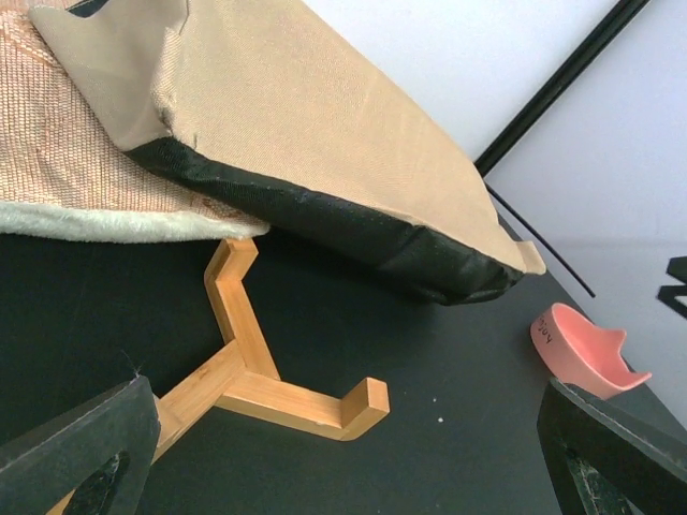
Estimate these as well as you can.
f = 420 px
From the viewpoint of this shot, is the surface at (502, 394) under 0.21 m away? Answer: no
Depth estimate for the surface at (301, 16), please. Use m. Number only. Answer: 0.247
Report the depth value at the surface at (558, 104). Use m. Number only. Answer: 0.829
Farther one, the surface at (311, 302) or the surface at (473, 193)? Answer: surface at (473, 193)
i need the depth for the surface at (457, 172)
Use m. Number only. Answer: 0.380
